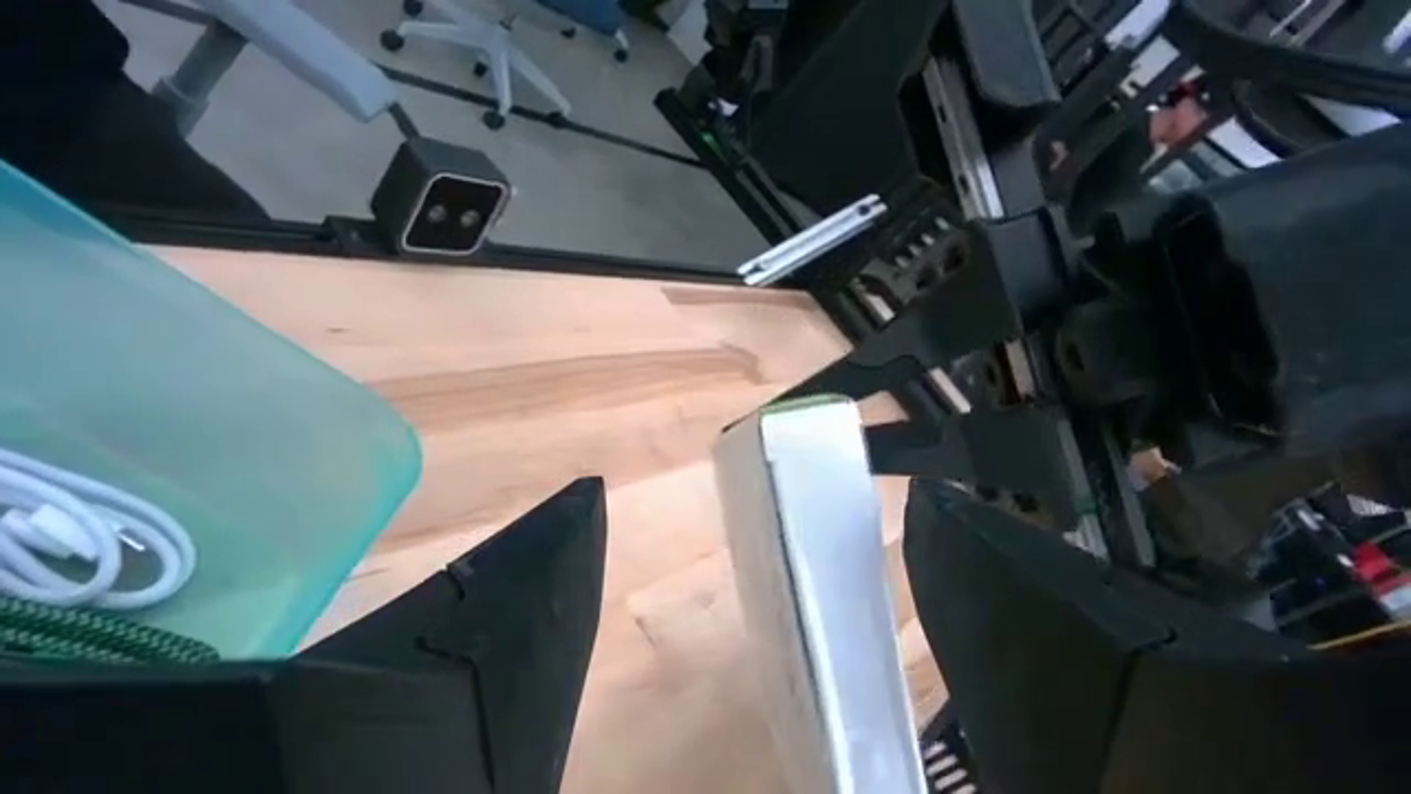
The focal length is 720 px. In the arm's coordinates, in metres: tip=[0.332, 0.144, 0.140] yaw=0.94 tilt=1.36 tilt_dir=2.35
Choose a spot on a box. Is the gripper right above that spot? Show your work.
Box: at (827, 585)
Where the gripper would land: (772, 512)
Error right in the image ≈ 0.014 m
Error up in the image ≈ -0.004 m
Image right, in the arm's axes = (cos(yaw), sin(yaw)) = (cos(0.94), sin(0.94)) = (0.590, 0.808)
Image up, in the arm's axes = (-sin(yaw), cos(yaw)) = (-0.808, 0.590)
Move = error right * image right + error up * image up = 0.014 * (0.590, 0.808) + (-0.004) * (-0.808, 0.590) = (0.011, 0.009) m
Target = tip + move = (0.332, 0.144) + (0.011, 0.009) = (0.343, 0.153) m
Length of the move = sqrt(0.011^2 + 0.009^2) = 0.014 m
Lined up (within 0.02 m)? 0.014 < 0.02, so yes
